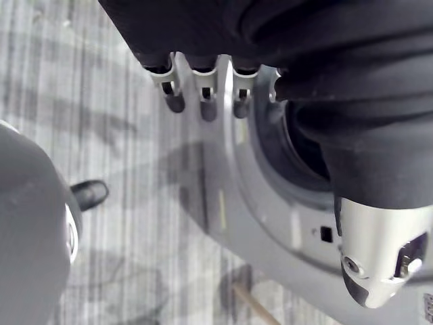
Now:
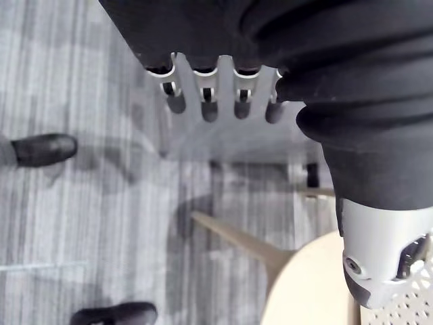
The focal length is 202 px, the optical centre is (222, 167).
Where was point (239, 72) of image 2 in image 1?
on the gripper
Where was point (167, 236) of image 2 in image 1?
[214, 309]
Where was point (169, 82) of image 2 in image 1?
on the gripper
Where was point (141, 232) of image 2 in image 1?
[191, 309]
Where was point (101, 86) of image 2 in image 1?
[151, 177]
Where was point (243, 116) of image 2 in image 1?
on the gripper
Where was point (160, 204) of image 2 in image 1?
[207, 280]
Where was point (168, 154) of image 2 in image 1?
[211, 231]
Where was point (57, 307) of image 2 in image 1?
out of view
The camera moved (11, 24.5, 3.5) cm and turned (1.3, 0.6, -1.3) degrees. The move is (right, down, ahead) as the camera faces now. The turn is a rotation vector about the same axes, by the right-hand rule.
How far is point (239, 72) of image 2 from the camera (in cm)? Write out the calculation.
Match in image 1: it moves with the camera, so can't triangulate
Estimated depth ~ 12.9 cm
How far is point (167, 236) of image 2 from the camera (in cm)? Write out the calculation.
Match in image 1: (214, 309)
Lens distortion: small
With the camera's turn undone = (214, 309) rotated by (-1.3, -0.6, 1.3) degrees = (208, 316)
Disparity in y = 316 - 236 = 80 px
Pixels from centre = 316 - 167 = 149 px
Depth = (focal length * move down - pixels from centre * move ahead) / disparity = (202 * 24.5 - 149 * 3.5) / 80 = (4949 - 521.5) / 80 = 4427.5 / 80 = 55.3 cm
